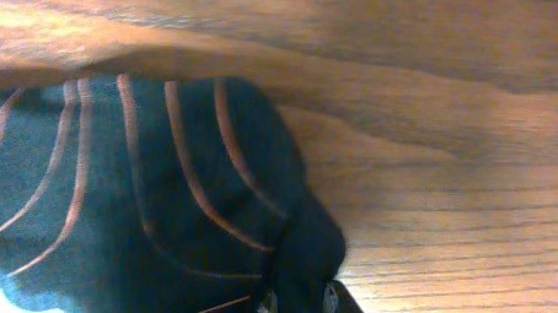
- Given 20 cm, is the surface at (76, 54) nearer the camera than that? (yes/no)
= Yes
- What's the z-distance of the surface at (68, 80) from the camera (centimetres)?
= 10.7
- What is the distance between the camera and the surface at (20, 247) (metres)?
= 0.105
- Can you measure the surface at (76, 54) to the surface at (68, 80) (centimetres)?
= 0.7
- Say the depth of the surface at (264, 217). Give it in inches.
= 4.3
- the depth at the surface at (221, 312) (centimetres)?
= 10.9
